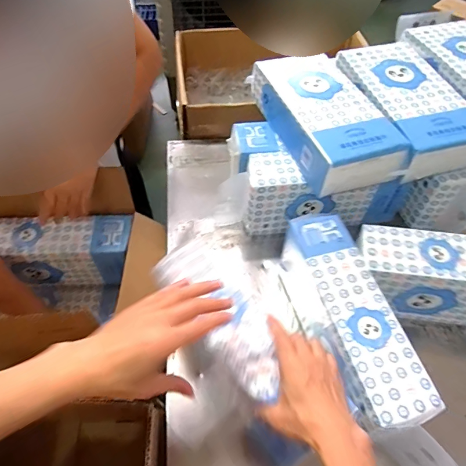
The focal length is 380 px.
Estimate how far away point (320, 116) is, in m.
0.70
